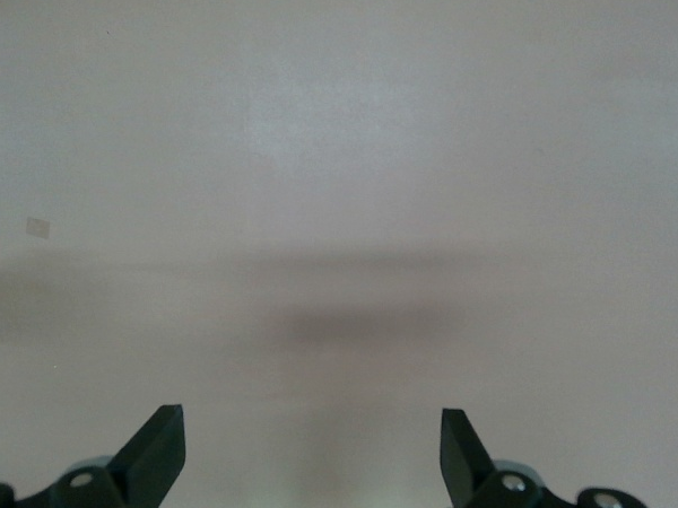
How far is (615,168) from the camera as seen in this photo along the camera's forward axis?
1.828 ft

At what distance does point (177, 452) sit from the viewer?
5.86 inches

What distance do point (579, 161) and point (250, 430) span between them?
578 mm

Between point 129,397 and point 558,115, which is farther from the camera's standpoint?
point 129,397

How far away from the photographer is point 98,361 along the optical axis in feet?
1.991

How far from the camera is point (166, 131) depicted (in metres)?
0.551

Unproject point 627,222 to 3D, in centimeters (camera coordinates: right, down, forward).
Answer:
(38.2, -4.1, 56.9)

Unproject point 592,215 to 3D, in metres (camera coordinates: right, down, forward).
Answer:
(0.334, -0.051, 0.568)

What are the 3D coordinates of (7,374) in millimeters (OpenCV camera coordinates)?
(-463, 168, 610)

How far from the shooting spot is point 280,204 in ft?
1.860

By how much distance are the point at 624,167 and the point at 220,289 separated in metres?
0.552

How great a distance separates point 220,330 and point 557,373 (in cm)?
47.4

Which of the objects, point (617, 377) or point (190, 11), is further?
point (617, 377)

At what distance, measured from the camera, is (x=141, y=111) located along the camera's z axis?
0.547m

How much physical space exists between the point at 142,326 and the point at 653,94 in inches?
28.76

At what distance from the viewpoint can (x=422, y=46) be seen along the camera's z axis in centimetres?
53.2

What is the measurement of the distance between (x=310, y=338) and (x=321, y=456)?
184 millimetres

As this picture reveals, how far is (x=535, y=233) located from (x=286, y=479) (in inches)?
19.58

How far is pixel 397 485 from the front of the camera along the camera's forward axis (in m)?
0.640

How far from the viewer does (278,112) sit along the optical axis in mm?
546

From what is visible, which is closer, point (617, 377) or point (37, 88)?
point (37, 88)
